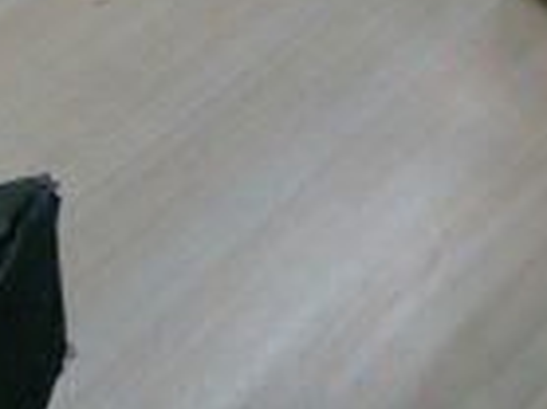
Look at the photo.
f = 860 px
The range from the camera to the point at <344, 304> is 6 in.
The scene depth at the point at <438, 367> is 6 in.
The point at <308, 328> lies at roughly 6 in from the camera.
Looking through the camera, the point at <301, 344> is about 6 in away.
As the crow flies, the point at <214, 96> to the point at <438, 367> is 3 in.
